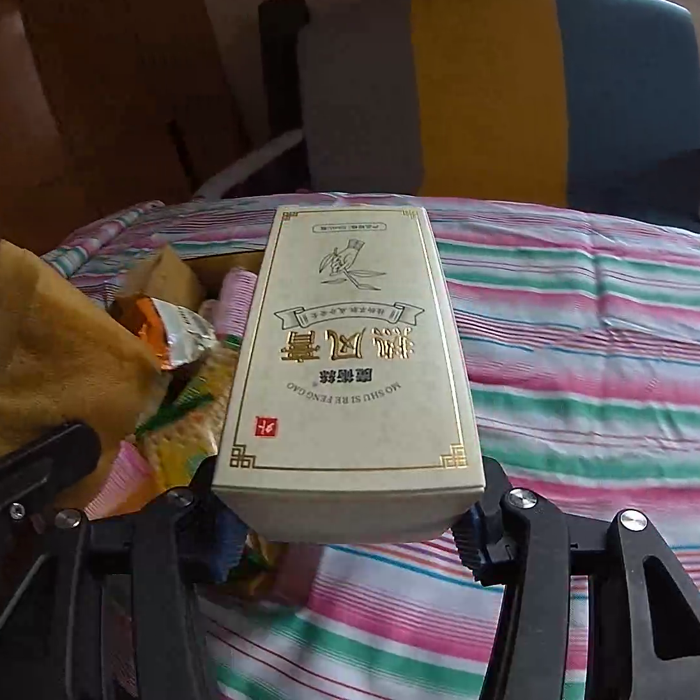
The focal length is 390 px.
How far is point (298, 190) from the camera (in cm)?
121.9
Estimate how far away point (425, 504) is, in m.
0.07
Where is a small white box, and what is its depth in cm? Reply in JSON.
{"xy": [351, 433], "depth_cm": 7.2}
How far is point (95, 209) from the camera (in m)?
1.01
